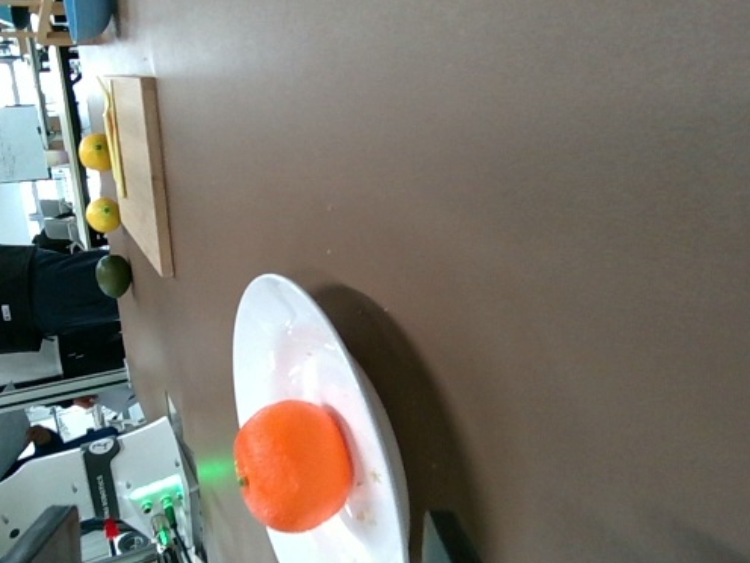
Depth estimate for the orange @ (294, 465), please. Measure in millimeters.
315
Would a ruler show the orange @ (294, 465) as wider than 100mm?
No.
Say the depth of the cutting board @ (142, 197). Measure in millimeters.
779
